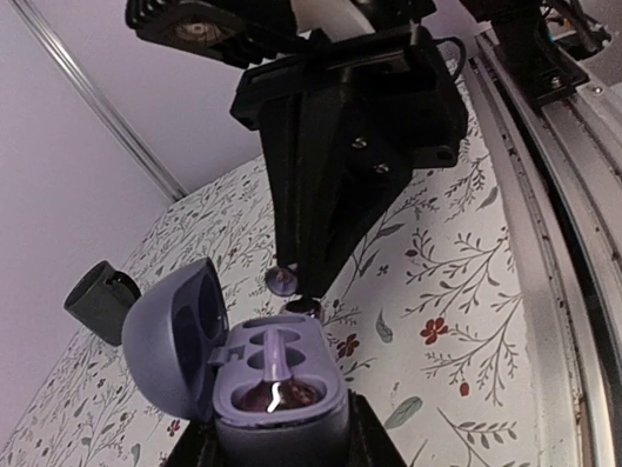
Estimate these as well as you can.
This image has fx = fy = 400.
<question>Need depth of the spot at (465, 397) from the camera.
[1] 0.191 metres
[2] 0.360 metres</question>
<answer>1</answer>
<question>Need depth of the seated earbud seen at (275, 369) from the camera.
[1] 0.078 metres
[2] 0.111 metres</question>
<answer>1</answer>
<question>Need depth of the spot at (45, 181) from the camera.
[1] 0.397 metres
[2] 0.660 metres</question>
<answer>2</answer>
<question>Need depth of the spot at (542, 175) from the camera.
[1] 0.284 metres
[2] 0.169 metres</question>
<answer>1</answer>
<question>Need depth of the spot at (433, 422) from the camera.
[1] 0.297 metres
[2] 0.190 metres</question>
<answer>2</answer>
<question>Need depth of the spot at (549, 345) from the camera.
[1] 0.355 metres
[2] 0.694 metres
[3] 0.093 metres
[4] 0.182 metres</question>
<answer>4</answer>
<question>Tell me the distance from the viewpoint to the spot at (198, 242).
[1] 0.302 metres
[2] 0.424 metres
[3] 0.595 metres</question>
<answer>3</answer>
